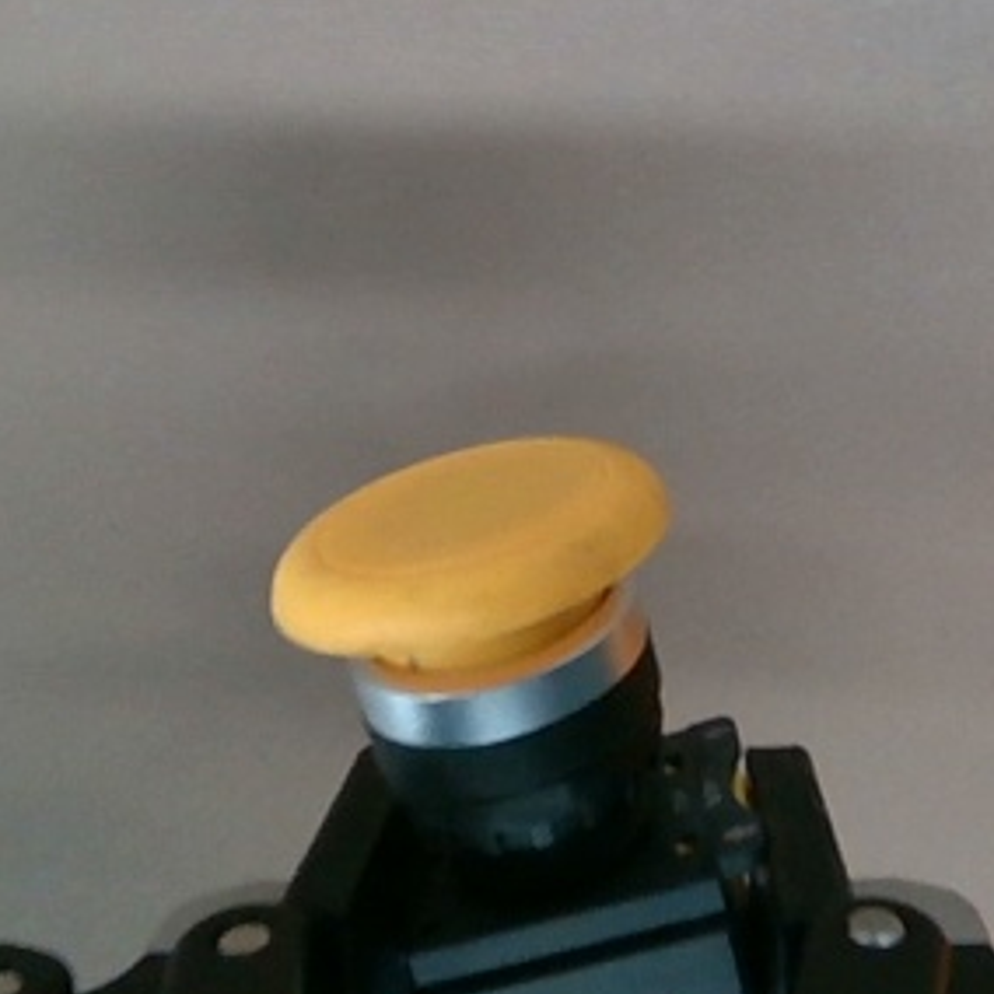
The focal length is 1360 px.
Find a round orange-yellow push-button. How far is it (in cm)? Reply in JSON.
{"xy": [474, 554], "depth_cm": 12.6}
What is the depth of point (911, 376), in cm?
24.4
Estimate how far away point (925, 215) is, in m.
0.236
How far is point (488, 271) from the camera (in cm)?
24.3
